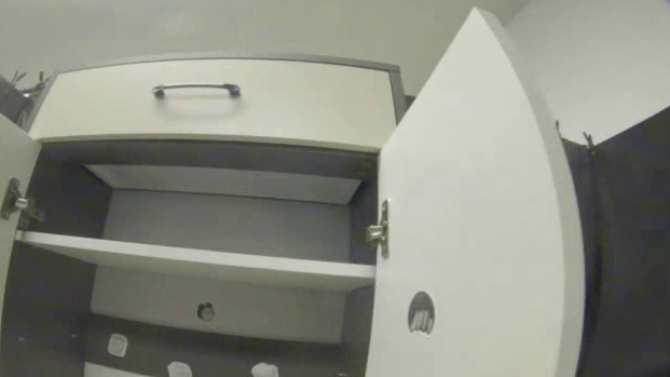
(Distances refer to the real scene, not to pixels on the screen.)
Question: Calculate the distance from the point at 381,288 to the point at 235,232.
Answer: ~36.1 cm

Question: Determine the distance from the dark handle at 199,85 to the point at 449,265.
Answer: ~38.4 cm

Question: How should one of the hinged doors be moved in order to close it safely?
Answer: Swing it gently inward

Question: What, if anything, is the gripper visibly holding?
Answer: Nothing visible

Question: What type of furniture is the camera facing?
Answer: An open cabinet

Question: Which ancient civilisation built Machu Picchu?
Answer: The Inca civilisation

